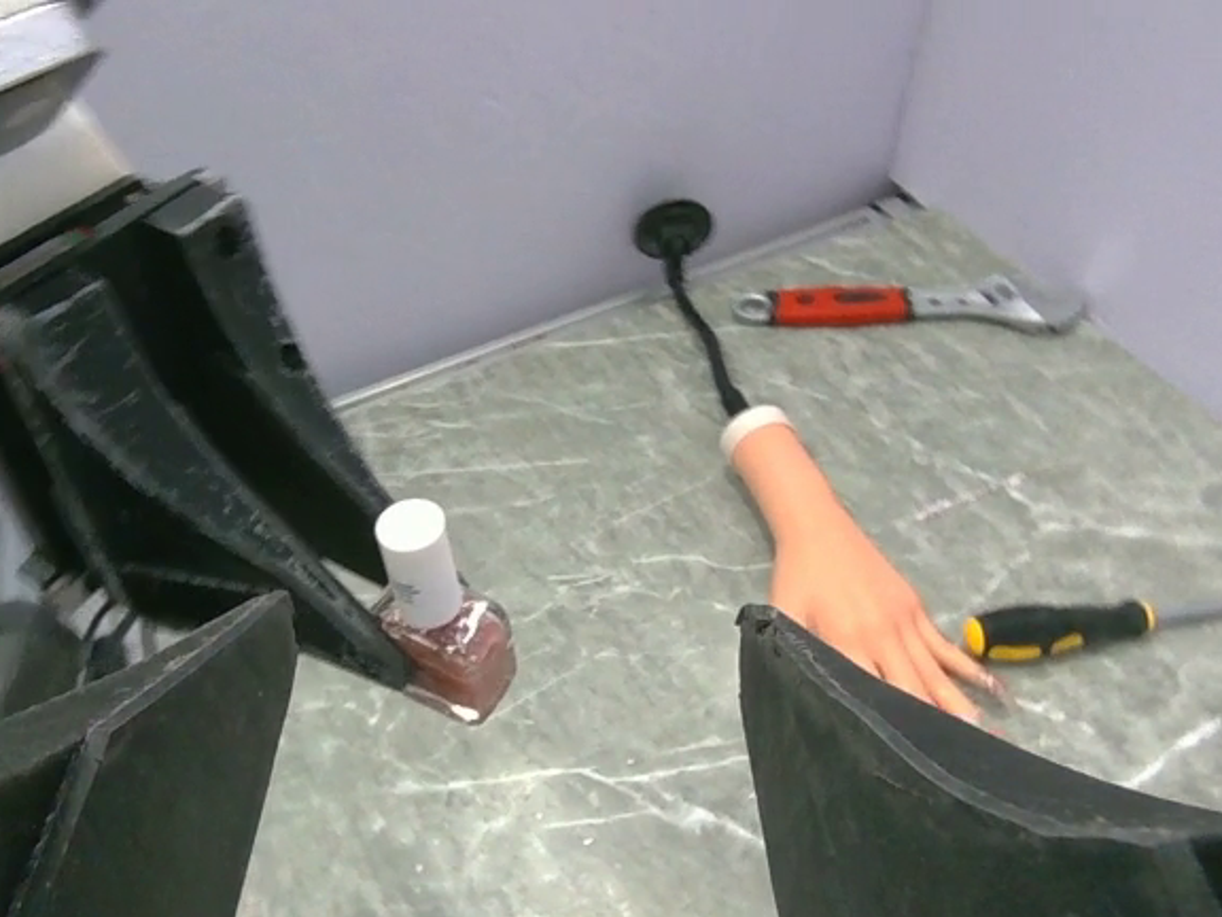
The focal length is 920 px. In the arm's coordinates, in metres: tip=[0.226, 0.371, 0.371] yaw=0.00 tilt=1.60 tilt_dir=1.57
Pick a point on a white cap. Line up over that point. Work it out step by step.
White cap: at (414, 525)
Where the gripper would land: below the image
Error right in the image ≈ -0.029 m
Error up in the image ≈ 0.050 m
Image right, in the arm's axes = (cos(yaw), sin(yaw)) = (cos(0.00), sin(0.00)) = (1.000, 0.000)
Image up, in the arm's axes = (-sin(yaw), cos(yaw)) = (0.000, 1.000)
Move = error right × image right + error up × image up = -0.029 × (1.000, 0.000) + 0.050 × (0.000, 1.000) = (-0.029, 0.050) m
New position = tip + move = (0.226, 0.371) + (-0.029, 0.050) = (0.197, 0.421) m
Length of the move = √((-0.029)² + 0.050²) = 0.058 m
Lined up to begin with (within 0.02 m)? 0.058 ≥ 0.02, so no
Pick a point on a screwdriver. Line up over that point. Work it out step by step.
Screwdriver: at (1027, 631)
Where the gripper would land: below the image
Error right in the image ≈ 0.230 m
Error up in the image ≈ 0.199 m
Image right, in the arm's axes = (cos(yaw), sin(yaw)) = (cos(0.00), sin(0.00)) = (1.000, 0.000)
Image up, in the arm's axes = (-sin(yaw), cos(yaw)) = (0.000, 1.000)
Move = error right × image right + error up × image up = 0.230 × (1.000, 0.000) + 0.199 × (0.000, 1.000) = (0.230, 0.199) m
New position = tip + move = (0.226, 0.371) + (0.230, 0.199) = (0.456, 0.570) m
Length of the move = √(0.230² + 0.199²) = 0.304 m
Lined up to begin with (within 0.02 m)? 0.304 ≥ 0.02, so no
